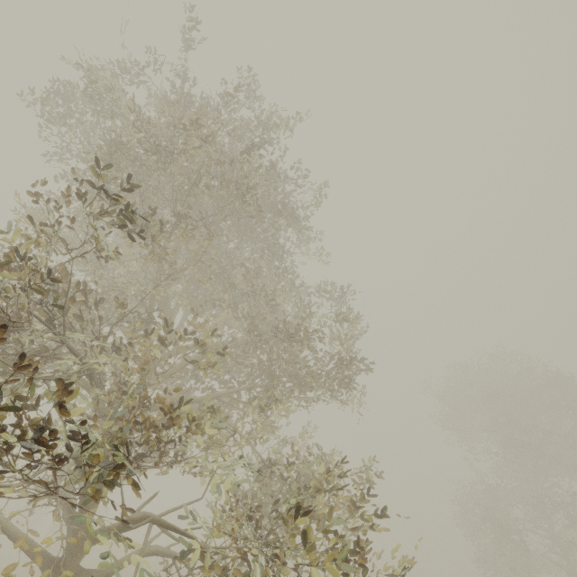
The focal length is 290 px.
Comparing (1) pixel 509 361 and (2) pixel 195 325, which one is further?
(1) pixel 509 361

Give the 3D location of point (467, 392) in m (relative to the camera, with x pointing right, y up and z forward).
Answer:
(16.39, -9.54, 26.42)

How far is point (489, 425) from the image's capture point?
23188 mm

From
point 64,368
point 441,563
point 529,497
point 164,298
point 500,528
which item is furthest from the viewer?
point 441,563

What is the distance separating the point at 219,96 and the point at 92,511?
923cm

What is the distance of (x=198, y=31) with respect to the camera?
276 inches

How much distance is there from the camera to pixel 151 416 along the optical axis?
155 inches

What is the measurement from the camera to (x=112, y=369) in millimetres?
4125

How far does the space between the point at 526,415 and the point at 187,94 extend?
29309 mm

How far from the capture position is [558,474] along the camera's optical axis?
64.7ft

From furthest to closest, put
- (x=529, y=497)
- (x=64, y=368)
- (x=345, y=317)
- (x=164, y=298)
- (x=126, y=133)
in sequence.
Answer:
1. (x=529, y=497)
2. (x=164, y=298)
3. (x=345, y=317)
4. (x=126, y=133)
5. (x=64, y=368)

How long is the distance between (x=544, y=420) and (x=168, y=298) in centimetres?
2623

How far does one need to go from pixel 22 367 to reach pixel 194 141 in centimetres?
509

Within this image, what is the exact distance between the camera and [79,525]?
4871mm

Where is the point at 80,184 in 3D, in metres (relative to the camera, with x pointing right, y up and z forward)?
(-2.31, 1.16, 3.21)

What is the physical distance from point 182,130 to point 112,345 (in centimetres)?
430

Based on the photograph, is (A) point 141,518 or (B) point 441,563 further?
(B) point 441,563

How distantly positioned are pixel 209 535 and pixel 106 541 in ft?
4.69

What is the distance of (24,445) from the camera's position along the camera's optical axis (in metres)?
1.98

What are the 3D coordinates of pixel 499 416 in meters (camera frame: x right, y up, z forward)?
(16.61, -10.14, 22.77)

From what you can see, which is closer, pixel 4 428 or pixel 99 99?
pixel 4 428

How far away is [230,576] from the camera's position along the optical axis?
5801 mm
